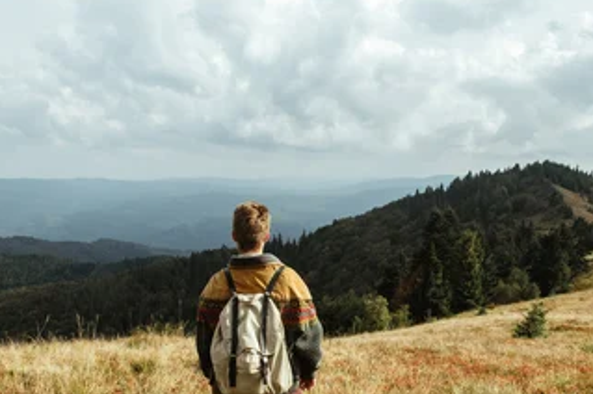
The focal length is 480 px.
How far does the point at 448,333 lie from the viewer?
2446 centimetres

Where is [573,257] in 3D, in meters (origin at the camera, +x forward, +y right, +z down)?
(72.63, 45.23, 10.02)

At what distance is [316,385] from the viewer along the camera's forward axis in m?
9.33

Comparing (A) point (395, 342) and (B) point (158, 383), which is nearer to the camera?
(B) point (158, 383)

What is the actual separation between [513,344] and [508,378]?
933 centimetres

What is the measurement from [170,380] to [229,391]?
513cm

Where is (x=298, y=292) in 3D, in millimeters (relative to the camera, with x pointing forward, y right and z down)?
(4415, 43, 897)

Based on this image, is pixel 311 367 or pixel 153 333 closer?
pixel 311 367

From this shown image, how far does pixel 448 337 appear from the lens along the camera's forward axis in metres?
22.1

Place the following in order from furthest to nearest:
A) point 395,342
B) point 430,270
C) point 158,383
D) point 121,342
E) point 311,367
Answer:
1. point 430,270
2. point 395,342
3. point 121,342
4. point 158,383
5. point 311,367

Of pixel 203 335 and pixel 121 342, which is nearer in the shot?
pixel 203 335

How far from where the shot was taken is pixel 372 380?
10052 millimetres

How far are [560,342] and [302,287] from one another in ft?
65.0

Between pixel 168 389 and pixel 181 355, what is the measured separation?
254 cm

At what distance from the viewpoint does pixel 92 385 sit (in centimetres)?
805

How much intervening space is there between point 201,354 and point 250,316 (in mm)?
839

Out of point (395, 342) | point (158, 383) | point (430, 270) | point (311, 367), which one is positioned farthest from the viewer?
point (430, 270)

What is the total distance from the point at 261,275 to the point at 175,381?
542 cm

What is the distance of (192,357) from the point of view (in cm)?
1073

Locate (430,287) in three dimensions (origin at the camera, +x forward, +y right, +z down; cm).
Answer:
(6201, 1811, 1228)

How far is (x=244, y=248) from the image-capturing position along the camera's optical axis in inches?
177

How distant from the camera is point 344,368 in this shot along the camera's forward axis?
37.4 ft

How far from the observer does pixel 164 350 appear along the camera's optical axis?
11190mm
